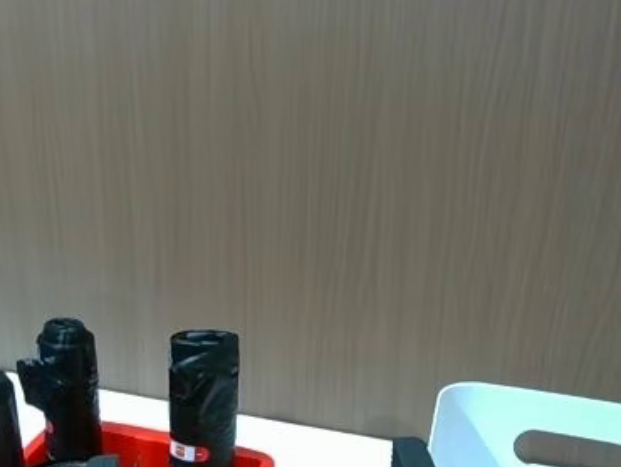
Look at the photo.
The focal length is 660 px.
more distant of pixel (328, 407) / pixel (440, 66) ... pixel (328, 407)
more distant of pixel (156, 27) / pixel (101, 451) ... pixel (156, 27)
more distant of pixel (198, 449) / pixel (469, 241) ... pixel (469, 241)
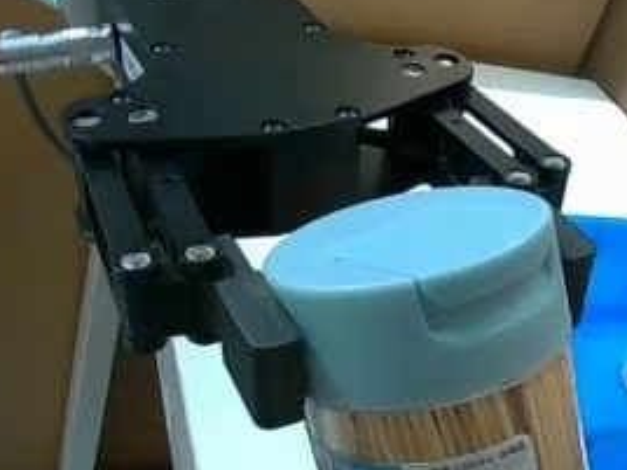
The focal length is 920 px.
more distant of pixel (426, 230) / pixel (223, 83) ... pixel (223, 83)
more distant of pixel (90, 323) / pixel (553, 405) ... pixel (90, 323)
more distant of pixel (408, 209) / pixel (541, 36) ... pixel (541, 36)
